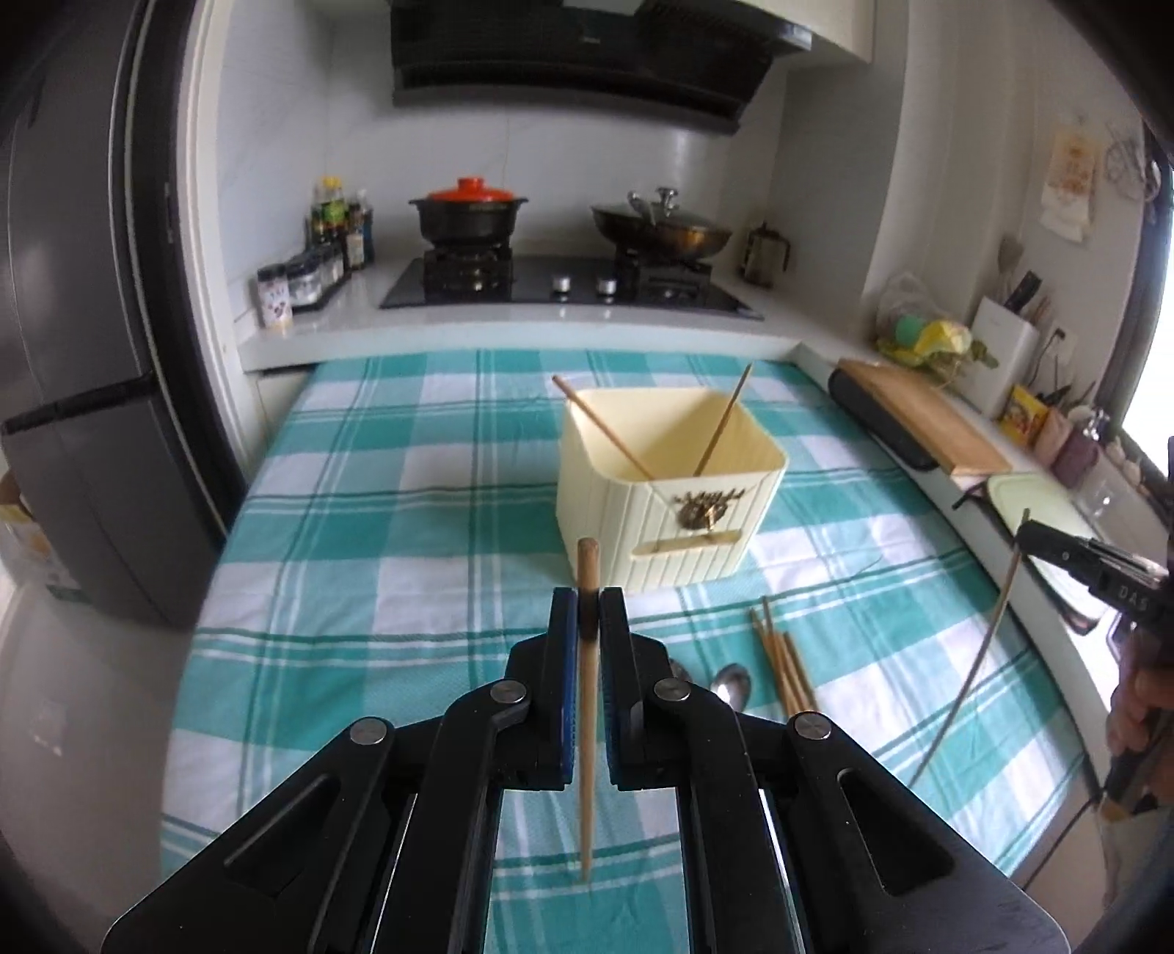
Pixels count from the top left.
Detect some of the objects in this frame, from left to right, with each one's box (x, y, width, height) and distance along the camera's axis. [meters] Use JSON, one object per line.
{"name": "spice jar", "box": [257, 263, 35, 65], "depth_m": 0.600}
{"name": "spice jar", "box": [285, 253, 39, 56], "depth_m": 0.668}
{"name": "spice jar", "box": [307, 245, 28, 48], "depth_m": 0.711}
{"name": "black gas stove", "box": [381, 247, 382, 74], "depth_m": 0.843}
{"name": "black pot", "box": [411, 177, 116, 70], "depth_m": 0.746}
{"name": "white knife block", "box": [556, 388, 231, 205], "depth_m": 0.331}
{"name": "metal spoon", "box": [669, 658, 83, 55], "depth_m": 0.294}
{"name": "wooden cutting board", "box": [839, 359, 174, 117], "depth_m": 0.510}

